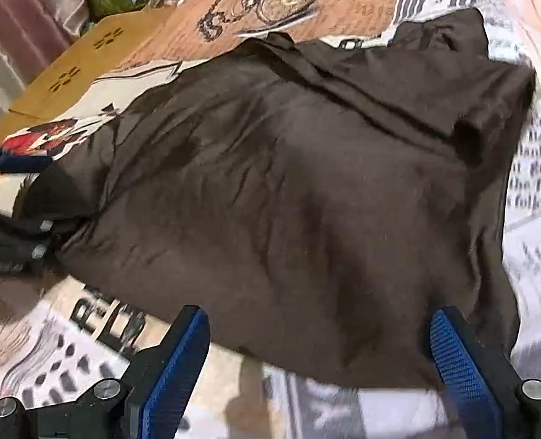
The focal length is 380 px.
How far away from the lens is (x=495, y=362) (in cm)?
7.4

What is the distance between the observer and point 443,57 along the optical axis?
183mm

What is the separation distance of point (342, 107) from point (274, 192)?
0.061 metres

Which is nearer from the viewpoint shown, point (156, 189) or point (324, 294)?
point (324, 294)

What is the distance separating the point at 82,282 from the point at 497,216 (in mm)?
204

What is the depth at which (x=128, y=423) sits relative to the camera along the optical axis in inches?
2.63

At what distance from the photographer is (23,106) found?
2.216ft

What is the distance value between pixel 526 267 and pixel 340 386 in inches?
3.48

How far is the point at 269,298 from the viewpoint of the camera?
15.3 cm

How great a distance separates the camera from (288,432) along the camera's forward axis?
13.1 cm

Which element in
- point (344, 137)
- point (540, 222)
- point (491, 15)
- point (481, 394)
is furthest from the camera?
point (491, 15)

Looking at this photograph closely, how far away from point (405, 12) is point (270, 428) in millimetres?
357

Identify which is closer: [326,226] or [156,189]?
[326,226]

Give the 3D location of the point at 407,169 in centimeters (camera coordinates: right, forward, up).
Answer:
(5.7, 15.1, 2.1)

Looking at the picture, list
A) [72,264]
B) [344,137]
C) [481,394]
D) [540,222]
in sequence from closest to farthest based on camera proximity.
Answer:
1. [481,394]
2. [540,222]
3. [344,137]
4. [72,264]

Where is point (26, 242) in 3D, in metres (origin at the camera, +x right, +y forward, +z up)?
(-0.146, 0.193, -0.013)

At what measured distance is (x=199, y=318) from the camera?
0.348 ft

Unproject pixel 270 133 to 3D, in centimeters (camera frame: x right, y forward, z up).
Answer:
(0.0, 19.2, 4.4)

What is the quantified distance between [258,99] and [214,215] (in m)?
0.083

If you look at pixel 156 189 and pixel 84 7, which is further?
pixel 84 7

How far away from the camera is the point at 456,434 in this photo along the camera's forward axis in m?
0.108

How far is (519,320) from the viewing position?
11.6 centimetres
